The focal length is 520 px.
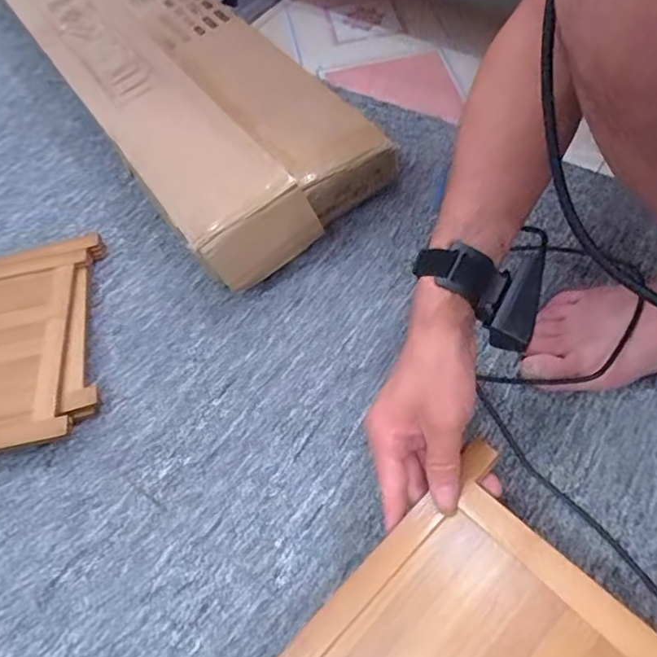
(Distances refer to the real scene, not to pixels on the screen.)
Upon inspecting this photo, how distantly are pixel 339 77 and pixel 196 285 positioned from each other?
0.40 metres

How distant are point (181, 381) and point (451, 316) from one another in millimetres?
297

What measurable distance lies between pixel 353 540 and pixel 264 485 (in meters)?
0.09

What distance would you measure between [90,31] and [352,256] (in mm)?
519

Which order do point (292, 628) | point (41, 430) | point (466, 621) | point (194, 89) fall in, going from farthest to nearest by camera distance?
point (194, 89) → point (41, 430) → point (292, 628) → point (466, 621)

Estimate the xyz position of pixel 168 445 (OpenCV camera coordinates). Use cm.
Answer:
(-15.1, 11.0, 50.1)

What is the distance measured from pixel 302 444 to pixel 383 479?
12.0 centimetres

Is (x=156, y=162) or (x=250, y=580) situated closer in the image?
(x=250, y=580)

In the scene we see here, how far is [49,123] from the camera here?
0.76 meters

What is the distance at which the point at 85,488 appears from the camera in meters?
0.49

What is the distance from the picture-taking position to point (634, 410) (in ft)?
1.51

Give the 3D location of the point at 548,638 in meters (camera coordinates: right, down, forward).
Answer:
(0.132, 0.186, 0.309)

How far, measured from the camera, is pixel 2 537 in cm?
47.6

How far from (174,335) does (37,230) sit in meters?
0.26

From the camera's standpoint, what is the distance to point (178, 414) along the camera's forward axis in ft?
1.69

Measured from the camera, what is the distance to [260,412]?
19.92 inches

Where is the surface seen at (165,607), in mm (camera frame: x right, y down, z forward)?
(-130, 225, 433)

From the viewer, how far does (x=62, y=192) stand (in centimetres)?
69.2

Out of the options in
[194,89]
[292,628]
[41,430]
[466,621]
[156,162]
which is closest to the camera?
[466,621]

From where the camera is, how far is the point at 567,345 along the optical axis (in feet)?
1.56

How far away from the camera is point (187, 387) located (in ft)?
1.74

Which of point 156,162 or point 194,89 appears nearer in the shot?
point 156,162

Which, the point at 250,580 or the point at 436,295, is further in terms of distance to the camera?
the point at 250,580
